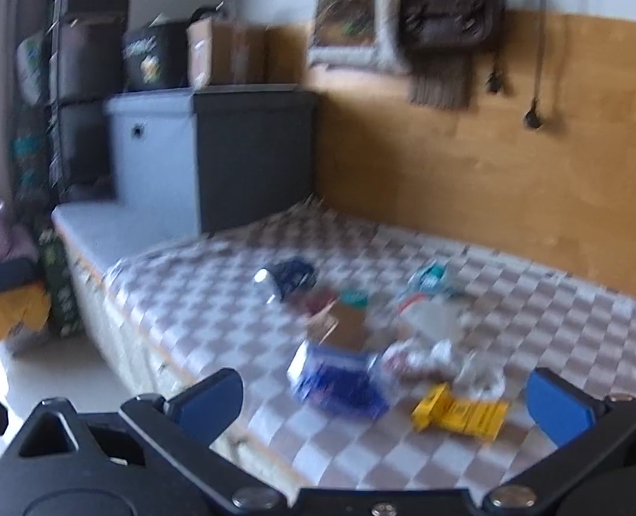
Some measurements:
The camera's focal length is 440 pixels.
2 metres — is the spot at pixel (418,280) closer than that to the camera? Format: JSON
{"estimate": true}

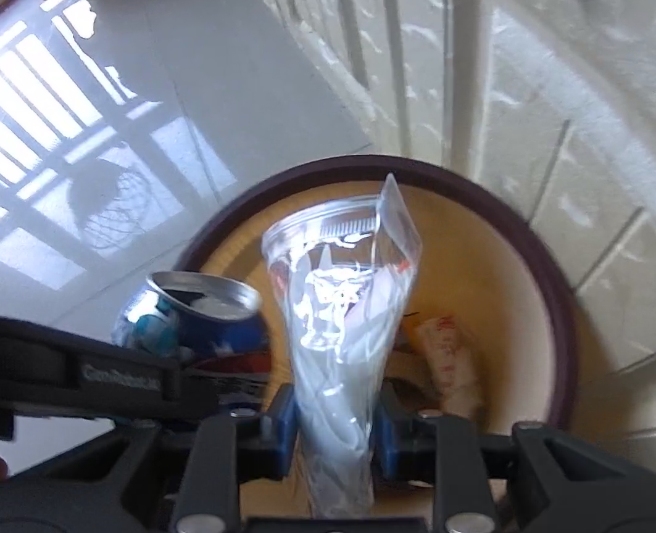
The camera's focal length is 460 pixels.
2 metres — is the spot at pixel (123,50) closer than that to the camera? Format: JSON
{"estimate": true}

